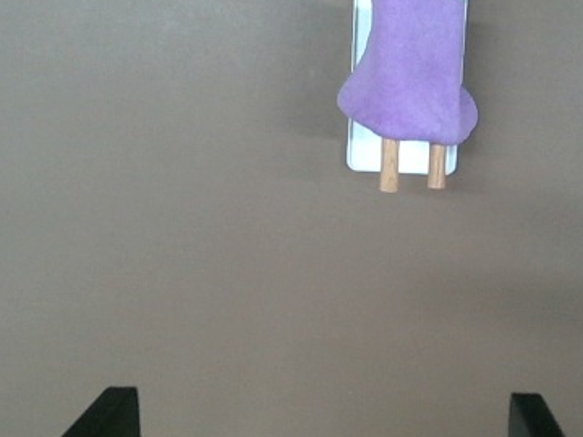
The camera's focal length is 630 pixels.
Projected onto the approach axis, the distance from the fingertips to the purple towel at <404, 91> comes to 32.7 centimetres.
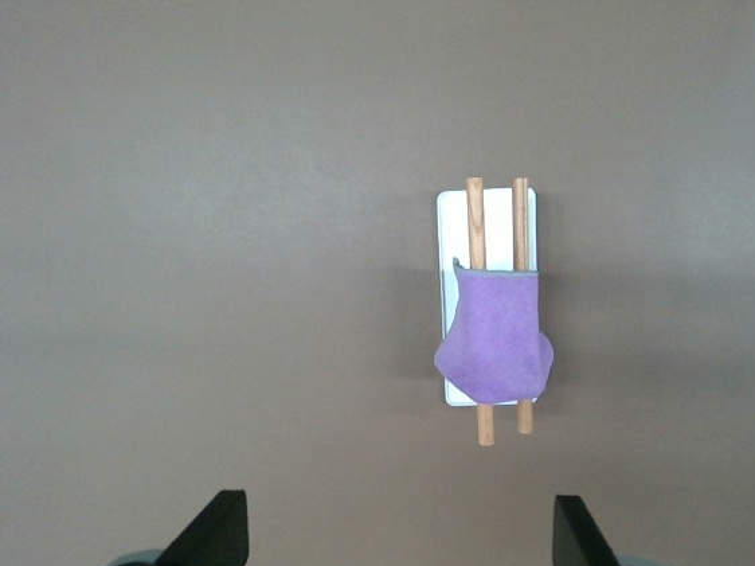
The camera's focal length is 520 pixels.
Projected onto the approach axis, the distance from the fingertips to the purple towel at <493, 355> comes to 30.5 centimetres.
